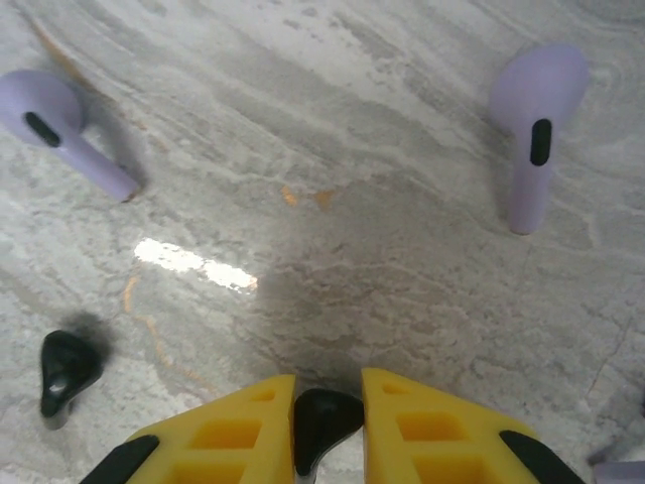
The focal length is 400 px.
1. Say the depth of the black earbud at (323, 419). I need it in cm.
8.7 centimeters
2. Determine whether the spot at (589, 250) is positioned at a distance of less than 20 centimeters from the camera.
Yes
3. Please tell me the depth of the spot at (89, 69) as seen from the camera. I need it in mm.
85 millimeters
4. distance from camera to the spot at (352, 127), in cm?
8.1 centimeters
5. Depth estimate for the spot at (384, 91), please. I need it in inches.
3.1 inches
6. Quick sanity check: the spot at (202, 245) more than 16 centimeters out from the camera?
No
